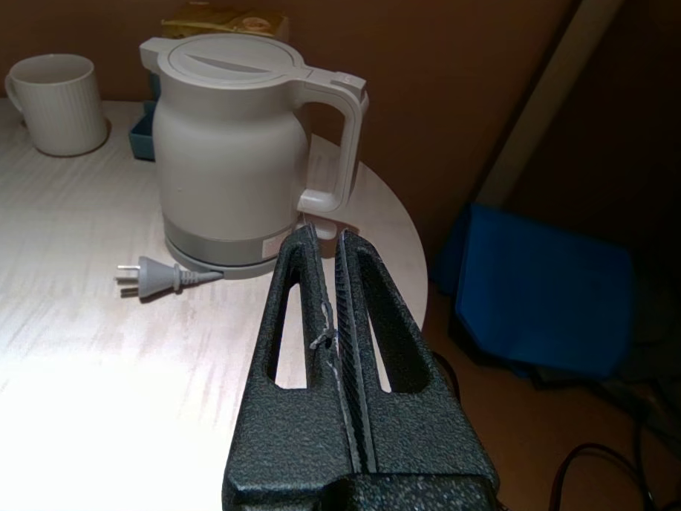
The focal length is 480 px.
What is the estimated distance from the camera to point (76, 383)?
1.142 ft

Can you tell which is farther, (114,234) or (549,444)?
(549,444)

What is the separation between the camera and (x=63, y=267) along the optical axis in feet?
1.426

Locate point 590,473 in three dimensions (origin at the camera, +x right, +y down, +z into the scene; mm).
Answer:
(334, 294, 672)

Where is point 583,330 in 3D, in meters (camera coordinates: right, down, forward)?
(0.371, 0.116, 0.771)

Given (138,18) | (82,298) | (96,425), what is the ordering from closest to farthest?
(96,425)
(82,298)
(138,18)

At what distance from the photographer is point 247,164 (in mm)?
362

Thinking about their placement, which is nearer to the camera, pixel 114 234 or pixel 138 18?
pixel 114 234

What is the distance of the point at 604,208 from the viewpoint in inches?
33.51

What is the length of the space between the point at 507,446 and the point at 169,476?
1.735ft

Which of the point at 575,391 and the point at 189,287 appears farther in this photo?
the point at 575,391

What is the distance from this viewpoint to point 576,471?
67.3 cm

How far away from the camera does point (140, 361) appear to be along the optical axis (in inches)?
14.50

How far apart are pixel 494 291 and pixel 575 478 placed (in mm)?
273

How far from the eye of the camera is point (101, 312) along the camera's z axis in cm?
40.2

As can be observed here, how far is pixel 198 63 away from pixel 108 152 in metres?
0.292

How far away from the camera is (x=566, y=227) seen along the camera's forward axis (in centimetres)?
89.3

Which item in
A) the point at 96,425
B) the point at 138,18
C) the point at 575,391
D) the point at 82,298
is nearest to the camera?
the point at 96,425

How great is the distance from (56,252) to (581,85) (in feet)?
2.344

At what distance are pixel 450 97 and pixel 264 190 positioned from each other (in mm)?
477

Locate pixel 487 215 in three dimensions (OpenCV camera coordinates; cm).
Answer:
(23.2, -6.3, 79.1)

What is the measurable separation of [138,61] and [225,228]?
0.416m

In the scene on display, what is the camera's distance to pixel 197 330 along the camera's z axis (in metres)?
0.395
